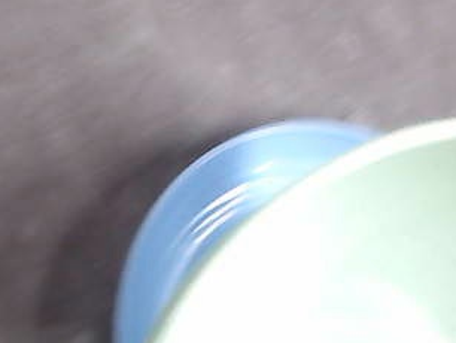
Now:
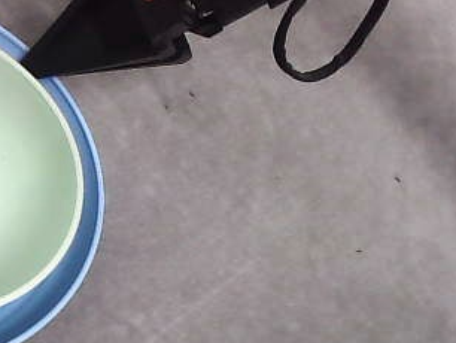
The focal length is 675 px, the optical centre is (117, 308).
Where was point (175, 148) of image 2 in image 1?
out of view
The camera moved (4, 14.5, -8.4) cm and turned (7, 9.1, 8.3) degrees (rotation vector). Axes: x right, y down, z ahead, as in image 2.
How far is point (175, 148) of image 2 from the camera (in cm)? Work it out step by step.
Same point in image 1: out of view, so can't triangulate
Depth by eye ≈ 41.4 cm
